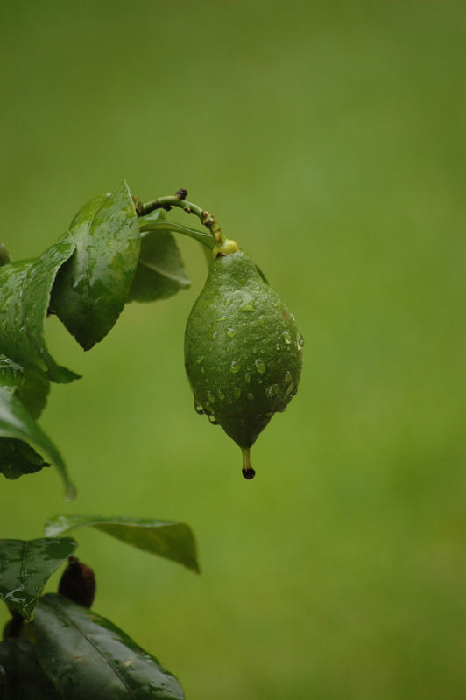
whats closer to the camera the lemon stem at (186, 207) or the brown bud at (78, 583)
the lemon stem
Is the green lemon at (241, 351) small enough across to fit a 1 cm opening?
nope
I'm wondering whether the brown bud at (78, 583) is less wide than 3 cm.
yep
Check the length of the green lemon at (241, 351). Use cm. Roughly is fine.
7 cm
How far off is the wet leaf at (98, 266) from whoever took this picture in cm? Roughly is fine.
31 cm
